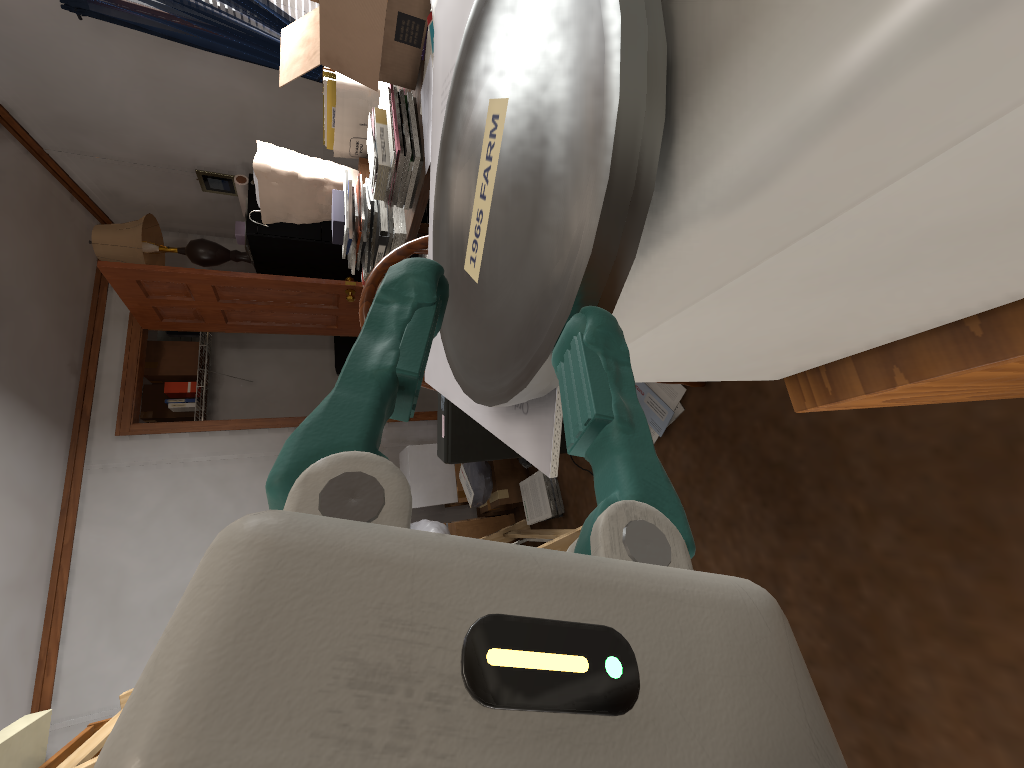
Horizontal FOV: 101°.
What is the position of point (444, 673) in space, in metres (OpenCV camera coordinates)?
(-0.006, 0.027, 0.039)

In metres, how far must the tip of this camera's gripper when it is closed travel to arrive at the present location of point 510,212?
0.055

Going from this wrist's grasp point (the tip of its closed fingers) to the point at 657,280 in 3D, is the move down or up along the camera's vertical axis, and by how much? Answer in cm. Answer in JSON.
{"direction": "up", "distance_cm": 1.9}

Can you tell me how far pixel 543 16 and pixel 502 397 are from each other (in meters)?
0.126

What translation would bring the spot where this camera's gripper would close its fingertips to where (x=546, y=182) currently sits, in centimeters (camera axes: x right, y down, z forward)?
(1.3, -4.5, 1.1)

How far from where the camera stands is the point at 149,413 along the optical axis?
280.7 centimetres

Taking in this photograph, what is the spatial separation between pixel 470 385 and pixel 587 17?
0.137 m

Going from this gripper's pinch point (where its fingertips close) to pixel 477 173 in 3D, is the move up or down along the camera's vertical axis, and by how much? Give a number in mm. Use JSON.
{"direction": "up", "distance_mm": 74}

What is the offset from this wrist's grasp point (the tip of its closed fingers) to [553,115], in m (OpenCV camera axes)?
(0.015, -0.063, 0.007)

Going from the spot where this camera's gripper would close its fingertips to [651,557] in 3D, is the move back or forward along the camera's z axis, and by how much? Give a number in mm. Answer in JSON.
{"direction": "back", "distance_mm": 50}

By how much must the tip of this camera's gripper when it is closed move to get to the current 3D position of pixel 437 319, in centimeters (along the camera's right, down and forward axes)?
(-1.6, 0.3, -1.9)

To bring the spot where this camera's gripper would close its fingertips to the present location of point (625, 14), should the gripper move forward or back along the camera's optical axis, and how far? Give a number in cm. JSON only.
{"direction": "back", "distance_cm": 2.4}

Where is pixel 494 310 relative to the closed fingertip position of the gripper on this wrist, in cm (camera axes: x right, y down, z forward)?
(-0.5, -1.1, 5.2)

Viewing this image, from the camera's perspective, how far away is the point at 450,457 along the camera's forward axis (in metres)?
1.576

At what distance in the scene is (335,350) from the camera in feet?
11.535

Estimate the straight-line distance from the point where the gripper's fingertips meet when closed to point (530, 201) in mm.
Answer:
47

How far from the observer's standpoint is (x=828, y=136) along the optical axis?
97 mm

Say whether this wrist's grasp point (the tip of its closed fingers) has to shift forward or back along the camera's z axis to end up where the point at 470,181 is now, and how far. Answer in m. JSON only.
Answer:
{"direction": "forward", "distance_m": 0.072}

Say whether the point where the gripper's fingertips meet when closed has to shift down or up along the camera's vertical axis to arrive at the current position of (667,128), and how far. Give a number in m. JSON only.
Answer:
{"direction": "up", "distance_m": 0.049}

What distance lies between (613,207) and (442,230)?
0.525ft
